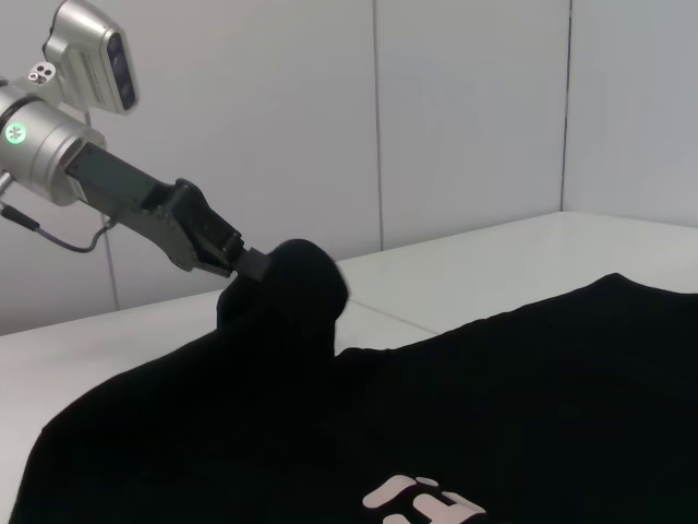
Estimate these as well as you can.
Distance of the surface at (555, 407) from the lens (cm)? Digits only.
48.1

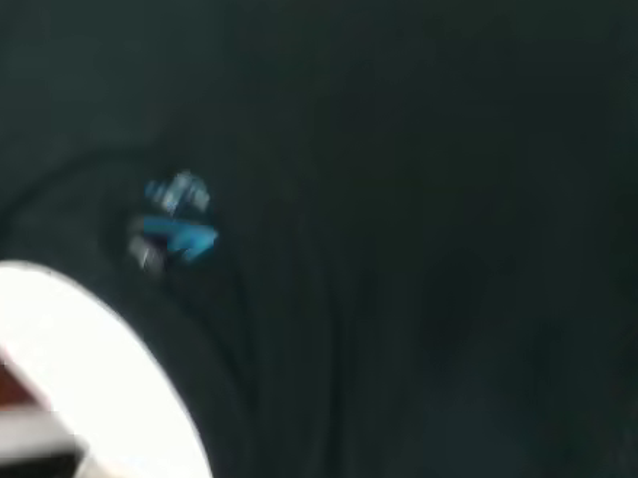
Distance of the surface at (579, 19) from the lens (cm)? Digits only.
23.7

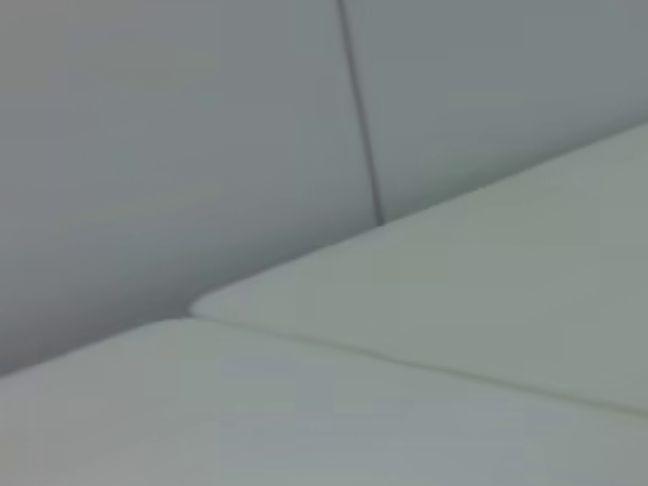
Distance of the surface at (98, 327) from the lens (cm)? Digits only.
84.4

